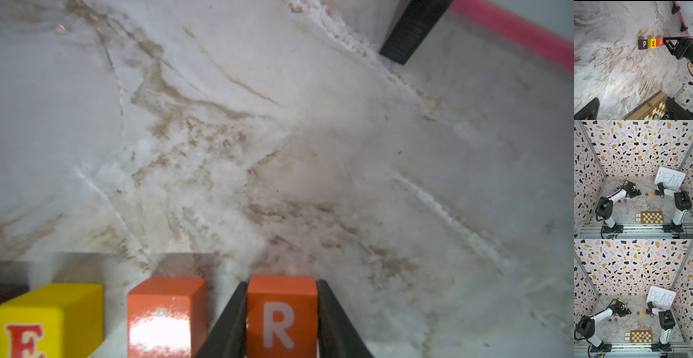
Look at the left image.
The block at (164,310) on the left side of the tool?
Yep
